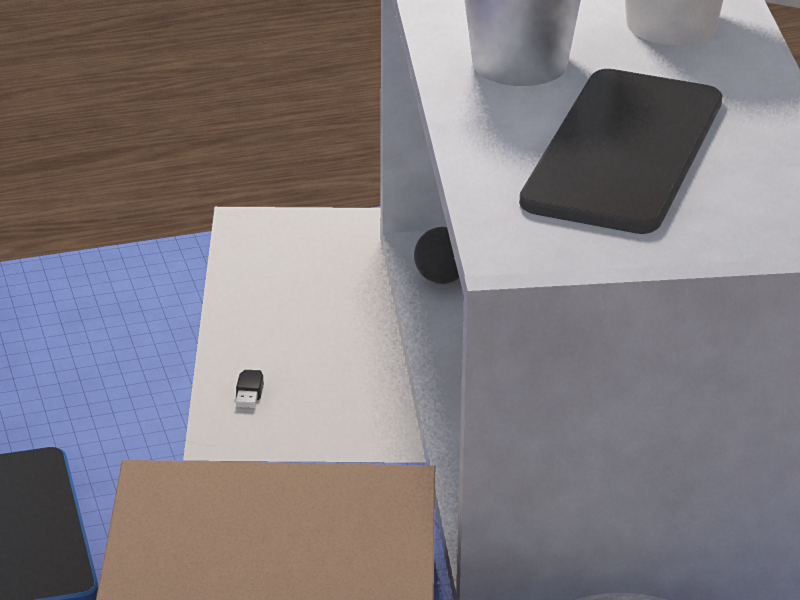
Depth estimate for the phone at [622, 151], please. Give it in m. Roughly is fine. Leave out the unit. 1.4
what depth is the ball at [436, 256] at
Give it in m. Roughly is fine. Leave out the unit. 1.7
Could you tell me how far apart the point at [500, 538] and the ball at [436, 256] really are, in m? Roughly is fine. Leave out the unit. 0.3
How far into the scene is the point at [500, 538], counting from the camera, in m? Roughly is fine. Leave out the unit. 1.4
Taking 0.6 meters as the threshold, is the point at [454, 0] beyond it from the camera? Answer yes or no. Yes
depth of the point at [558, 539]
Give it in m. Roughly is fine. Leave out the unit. 1.4
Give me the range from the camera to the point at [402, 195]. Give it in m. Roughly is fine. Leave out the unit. 1.7
